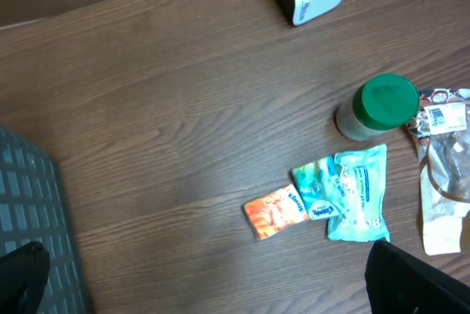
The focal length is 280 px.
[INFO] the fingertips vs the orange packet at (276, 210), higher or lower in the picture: lower
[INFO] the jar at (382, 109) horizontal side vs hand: right
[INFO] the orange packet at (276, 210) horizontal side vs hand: right
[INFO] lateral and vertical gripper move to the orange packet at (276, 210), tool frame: 10.3 cm to the right; 15.5 cm down
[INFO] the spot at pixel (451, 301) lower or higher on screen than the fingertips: lower
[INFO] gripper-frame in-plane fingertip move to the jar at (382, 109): 21.8 cm to the right; 2.3 cm down
